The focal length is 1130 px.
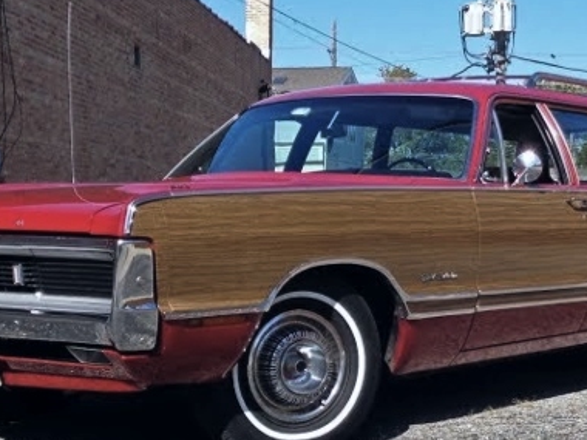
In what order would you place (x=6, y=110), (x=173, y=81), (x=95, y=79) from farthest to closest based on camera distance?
(x=173, y=81), (x=95, y=79), (x=6, y=110)

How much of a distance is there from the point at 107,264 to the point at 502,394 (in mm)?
2852

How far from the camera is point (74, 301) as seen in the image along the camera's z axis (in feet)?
12.6

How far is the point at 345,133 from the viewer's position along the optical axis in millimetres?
5551

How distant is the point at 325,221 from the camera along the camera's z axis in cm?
436

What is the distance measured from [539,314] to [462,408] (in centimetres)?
60

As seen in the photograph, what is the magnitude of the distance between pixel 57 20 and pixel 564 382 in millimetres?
10591

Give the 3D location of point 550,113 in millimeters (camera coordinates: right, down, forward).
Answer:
(1330, -551, 5872)

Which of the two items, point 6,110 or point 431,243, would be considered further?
point 6,110

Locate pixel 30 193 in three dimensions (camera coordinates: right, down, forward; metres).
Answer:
(-1.02, -0.10, 4.38)

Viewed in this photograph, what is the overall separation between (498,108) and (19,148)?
934 cm

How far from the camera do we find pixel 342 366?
14.9ft

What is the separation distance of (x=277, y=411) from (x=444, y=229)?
3.62 ft

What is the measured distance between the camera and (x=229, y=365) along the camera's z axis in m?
4.06

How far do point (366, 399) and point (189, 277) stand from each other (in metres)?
1.09

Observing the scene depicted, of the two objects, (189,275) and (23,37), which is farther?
(23,37)

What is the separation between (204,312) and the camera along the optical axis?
3.90 metres

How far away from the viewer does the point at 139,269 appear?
12.2 ft

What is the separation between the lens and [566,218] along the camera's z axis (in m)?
5.55

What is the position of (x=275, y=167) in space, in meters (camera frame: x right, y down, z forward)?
(-0.09, -0.26, 5.53)

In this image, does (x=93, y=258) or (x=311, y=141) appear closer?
(x=93, y=258)

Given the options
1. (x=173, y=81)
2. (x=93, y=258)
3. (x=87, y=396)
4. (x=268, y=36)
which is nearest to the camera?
(x=93, y=258)

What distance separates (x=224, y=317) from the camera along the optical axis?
13.0 ft
